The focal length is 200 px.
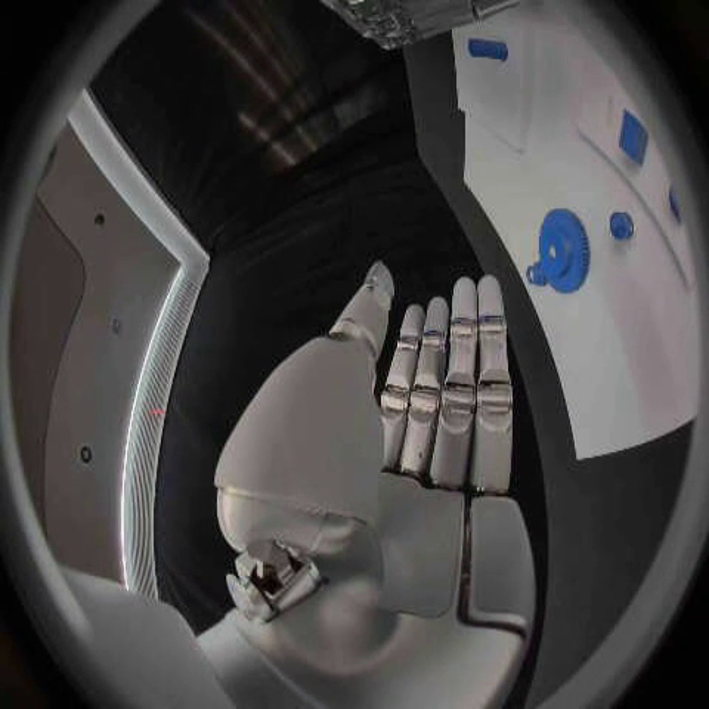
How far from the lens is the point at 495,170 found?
19.3cm

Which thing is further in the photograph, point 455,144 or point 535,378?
point 455,144

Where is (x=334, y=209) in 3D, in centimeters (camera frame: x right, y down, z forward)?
(-13.4, -69.4, 106.3)

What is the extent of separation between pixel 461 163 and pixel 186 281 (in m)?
2.140

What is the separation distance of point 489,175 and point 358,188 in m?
1.034

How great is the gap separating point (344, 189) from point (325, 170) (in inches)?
13.14

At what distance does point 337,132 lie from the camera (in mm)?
979

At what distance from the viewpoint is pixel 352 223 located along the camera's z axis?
94.7cm

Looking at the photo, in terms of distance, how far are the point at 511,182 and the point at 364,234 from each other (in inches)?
31.05

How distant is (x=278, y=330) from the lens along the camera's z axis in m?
0.907

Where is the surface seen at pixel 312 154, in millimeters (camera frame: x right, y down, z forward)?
(-333, -1197, 1181)

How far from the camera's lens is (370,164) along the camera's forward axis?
104.2 cm

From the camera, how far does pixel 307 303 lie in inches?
34.59

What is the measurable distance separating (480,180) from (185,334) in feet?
6.825

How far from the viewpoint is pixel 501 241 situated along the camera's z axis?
24.3 cm

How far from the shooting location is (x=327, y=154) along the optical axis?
119.0 centimetres

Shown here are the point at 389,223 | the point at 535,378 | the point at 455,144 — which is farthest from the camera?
the point at 389,223

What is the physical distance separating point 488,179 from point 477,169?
4.0 centimetres

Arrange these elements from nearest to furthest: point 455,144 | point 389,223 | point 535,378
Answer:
point 535,378 → point 455,144 → point 389,223

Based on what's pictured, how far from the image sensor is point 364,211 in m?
0.942

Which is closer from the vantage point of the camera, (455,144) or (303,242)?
(455,144)

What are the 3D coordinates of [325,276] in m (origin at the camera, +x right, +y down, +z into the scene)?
(-0.146, -0.290, 0.893)
